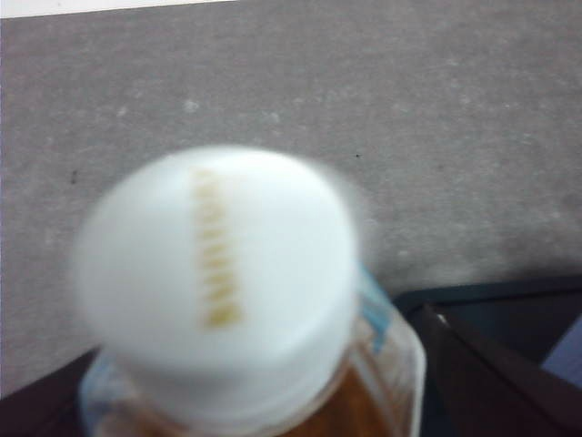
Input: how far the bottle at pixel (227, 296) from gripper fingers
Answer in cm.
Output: 6.2
